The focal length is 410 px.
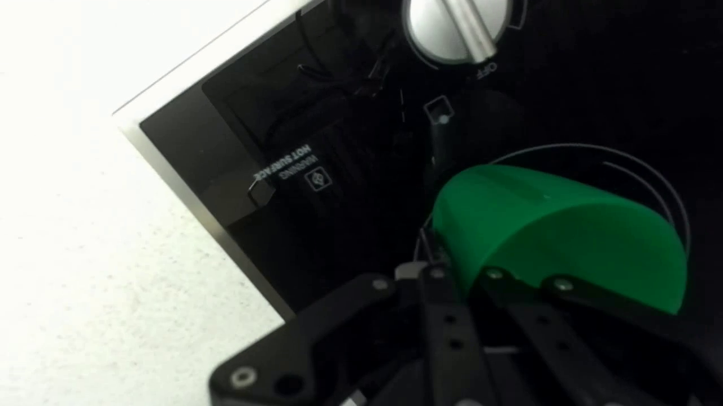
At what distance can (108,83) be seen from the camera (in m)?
0.197

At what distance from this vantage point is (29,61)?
19.5 cm

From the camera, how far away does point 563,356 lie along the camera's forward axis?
0.279 ft

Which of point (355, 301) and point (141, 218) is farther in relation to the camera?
point (141, 218)

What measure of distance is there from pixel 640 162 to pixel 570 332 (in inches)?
5.46

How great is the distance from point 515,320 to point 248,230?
0.531 ft

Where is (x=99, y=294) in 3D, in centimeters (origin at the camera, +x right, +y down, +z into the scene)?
(-16.2, 5.6, 25.5)

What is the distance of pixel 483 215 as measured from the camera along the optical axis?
14.9cm

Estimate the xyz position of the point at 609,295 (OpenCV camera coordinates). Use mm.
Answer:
(68, 26, 115)

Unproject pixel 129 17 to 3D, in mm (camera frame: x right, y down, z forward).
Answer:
(-103, -82, 183)

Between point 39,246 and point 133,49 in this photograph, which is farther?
point 39,246

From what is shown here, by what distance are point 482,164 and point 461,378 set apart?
138 mm

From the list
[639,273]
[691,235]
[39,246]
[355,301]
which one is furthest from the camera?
[39,246]

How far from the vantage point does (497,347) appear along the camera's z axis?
0.346ft

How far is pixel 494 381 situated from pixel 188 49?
7.18 inches

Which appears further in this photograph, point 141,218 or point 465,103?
point 141,218

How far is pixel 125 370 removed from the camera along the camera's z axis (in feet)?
0.925

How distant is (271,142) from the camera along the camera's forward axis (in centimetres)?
20.1

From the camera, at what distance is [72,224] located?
235mm

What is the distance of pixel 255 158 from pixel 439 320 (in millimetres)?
139

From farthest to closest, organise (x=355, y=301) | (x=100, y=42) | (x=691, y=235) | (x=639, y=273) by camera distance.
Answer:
(x=691, y=235) > (x=100, y=42) > (x=639, y=273) > (x=355, y=301)

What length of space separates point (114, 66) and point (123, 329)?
0.547ft

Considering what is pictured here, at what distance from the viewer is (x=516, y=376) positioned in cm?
8.9
